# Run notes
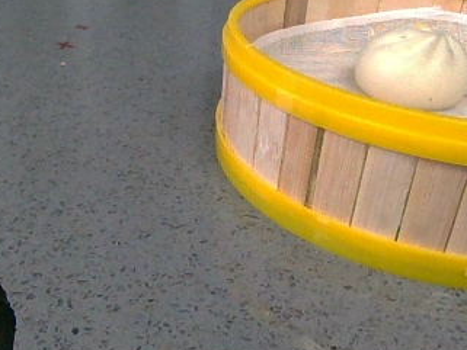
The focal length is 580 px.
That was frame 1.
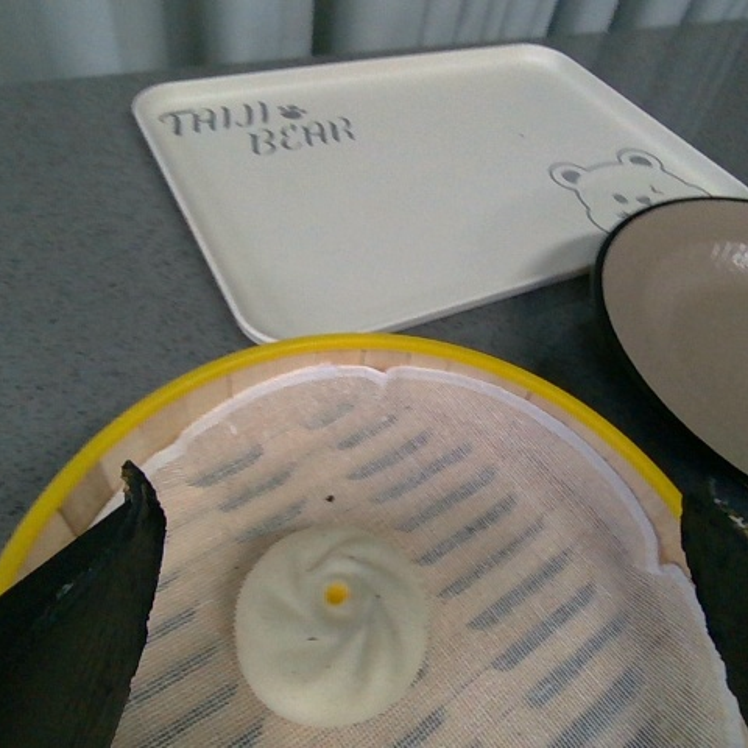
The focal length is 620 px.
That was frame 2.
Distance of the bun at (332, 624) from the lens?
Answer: 17.3 cm
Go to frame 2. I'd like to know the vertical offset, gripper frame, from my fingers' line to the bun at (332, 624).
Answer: 7.5 cm down
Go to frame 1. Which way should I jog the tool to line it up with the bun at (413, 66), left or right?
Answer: right
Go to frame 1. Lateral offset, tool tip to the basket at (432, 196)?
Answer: 7.5 cm right
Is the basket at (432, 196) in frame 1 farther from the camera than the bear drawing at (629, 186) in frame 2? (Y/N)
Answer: N
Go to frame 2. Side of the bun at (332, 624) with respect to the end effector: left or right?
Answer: left
